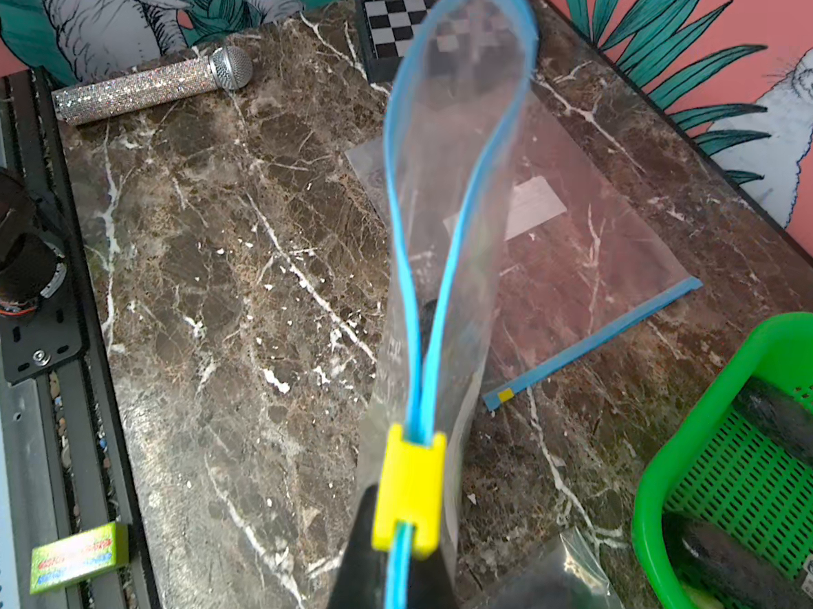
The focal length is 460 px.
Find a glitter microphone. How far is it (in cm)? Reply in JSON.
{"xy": [221, 71], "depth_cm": 58.4}
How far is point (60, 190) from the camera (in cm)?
53.8
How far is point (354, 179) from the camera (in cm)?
55.3
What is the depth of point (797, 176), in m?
0.522
